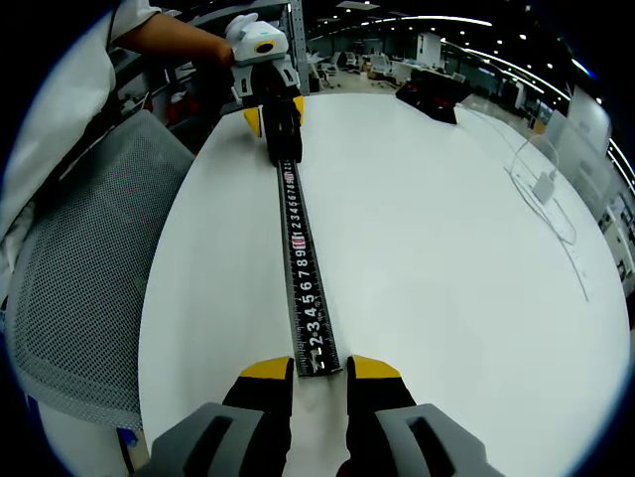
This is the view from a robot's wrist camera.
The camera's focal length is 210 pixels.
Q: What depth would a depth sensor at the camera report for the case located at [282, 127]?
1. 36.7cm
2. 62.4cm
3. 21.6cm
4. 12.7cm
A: 3
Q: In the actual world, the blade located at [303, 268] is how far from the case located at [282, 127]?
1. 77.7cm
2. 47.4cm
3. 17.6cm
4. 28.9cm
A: 3
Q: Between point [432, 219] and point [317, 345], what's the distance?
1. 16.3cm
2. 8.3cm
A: 1
